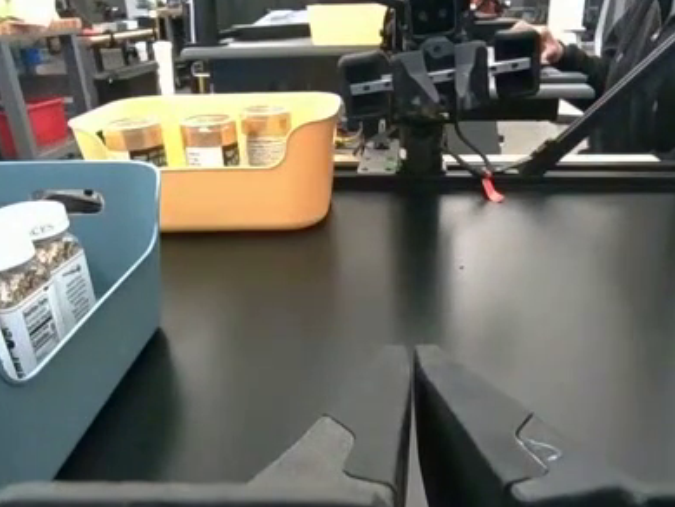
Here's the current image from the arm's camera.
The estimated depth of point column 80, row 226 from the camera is 455 mm.
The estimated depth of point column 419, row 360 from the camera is 98 mm.
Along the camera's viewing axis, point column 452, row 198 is 691 mm out.
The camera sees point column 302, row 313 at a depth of 459 mm.
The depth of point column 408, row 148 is 724 mm.
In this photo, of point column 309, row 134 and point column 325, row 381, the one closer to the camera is point column 325, row 381.
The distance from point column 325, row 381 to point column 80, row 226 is 237 mm.
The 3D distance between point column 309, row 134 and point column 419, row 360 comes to 495 mm.
